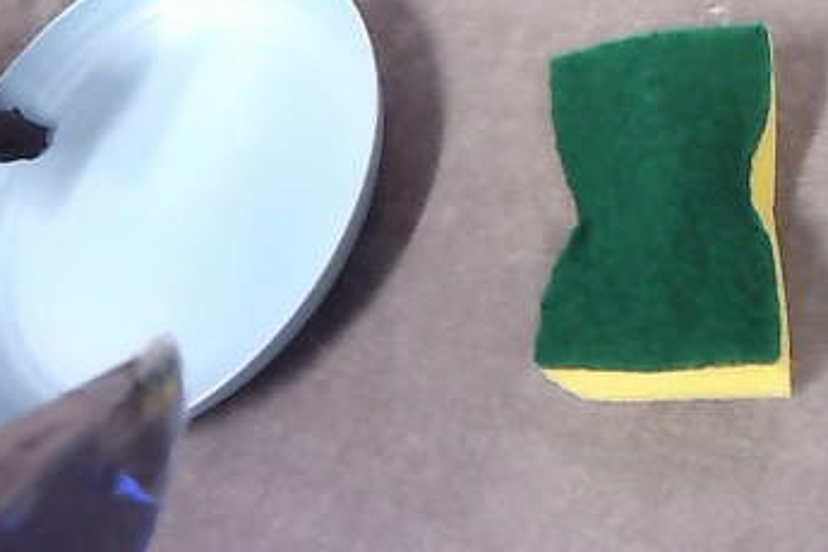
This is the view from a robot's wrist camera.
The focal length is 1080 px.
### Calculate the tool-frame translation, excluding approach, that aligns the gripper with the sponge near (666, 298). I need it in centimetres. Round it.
right by 4 cm / down by 6 cm

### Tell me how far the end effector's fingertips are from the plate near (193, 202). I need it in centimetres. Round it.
approx. 30 cm

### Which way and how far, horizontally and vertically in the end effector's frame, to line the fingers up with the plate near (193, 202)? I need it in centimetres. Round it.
left by 12 cm / down by 9 cm

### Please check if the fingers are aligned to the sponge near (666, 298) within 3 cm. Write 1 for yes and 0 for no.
0

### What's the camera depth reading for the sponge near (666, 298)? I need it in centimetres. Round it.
approx. 28 cm

